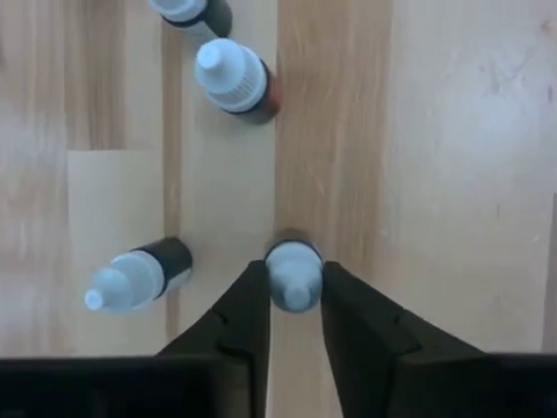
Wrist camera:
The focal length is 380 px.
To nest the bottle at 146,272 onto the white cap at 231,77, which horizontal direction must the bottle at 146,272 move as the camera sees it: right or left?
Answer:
right
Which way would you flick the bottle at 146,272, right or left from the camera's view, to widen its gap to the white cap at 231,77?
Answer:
left
